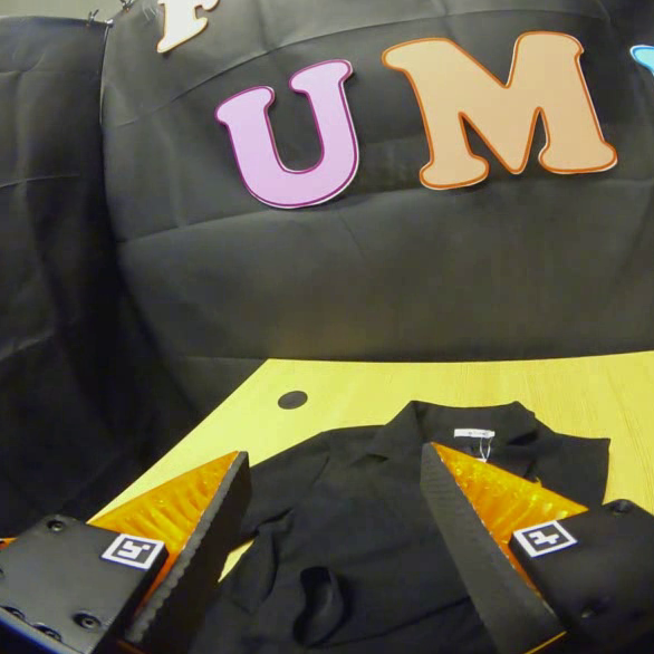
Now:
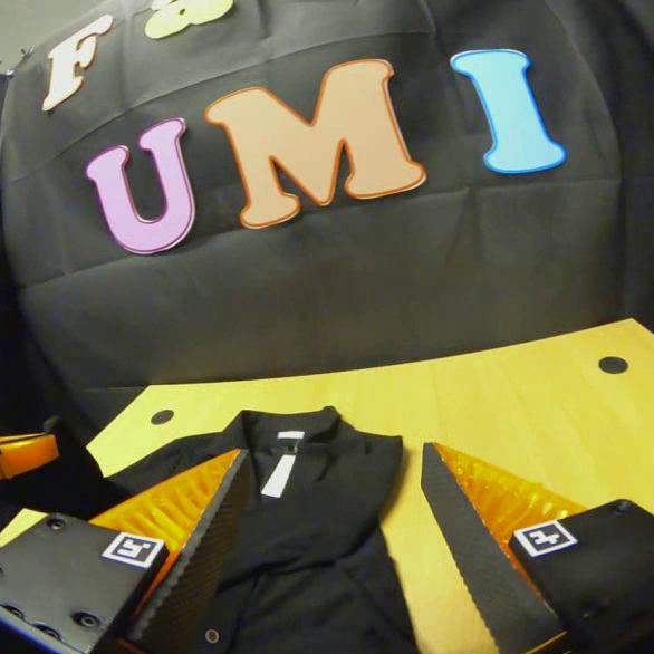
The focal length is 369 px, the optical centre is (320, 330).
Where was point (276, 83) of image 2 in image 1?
[458, 38]
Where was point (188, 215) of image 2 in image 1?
[349, 167]
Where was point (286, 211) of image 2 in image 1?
[473, 174]
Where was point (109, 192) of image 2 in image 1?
[246, 137]
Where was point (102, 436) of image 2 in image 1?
[214, 418]
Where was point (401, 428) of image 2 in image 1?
[593, 429]
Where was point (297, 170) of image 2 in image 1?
[489, 131]
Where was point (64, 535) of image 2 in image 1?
on the gripper
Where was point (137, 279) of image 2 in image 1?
[273, 236]
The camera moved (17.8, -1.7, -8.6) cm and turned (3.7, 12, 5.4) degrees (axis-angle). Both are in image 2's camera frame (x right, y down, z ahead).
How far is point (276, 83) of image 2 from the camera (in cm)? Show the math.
Match in image 1: (458, 38)
Lens distortion: too large to triangulate
Depth by eye ~ 56.4 cm
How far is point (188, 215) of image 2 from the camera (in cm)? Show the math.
Match in image 1: (349, 167)
Lens distortion: too large to triangulate
Depth by eye ~ 71.9 cm
